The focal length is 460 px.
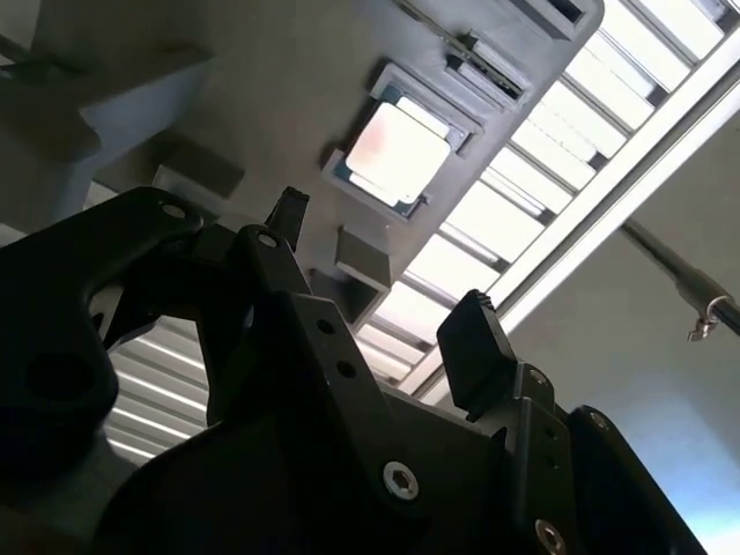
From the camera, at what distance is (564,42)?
0.694 ft

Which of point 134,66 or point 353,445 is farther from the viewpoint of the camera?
point 134,66

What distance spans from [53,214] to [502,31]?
19.7 centimetres

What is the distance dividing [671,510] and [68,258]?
121mm

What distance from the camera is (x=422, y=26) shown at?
20.9cm

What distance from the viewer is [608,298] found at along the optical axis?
4.341 feet

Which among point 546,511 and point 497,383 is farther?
point 497,383

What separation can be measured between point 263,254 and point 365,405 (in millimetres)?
42

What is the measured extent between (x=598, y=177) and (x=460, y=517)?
238 millimetres

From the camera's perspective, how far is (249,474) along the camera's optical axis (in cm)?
6.4

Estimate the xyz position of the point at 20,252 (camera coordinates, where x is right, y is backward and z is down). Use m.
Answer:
(-0.055, -0.071, -0.004)

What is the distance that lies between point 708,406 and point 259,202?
1878 mm

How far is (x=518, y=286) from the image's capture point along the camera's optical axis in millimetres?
299

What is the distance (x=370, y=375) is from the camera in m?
0.08

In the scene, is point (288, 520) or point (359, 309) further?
point (359, 309)

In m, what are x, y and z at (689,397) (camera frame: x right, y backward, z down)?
(1.097, -1.548, 0.412)

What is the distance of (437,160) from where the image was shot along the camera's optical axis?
0.23m

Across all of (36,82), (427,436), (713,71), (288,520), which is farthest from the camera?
(713,71)

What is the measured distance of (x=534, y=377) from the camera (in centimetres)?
11.7

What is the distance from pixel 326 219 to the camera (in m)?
0.26

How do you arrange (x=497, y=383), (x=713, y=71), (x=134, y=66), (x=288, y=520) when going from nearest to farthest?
(x=288, y=520)
(x=497, y=383)
(x=134, y=66)
(x=713, y=71)

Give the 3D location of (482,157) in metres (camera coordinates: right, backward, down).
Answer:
(0.060, -0.241, -0.063)

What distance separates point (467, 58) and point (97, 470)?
198mm
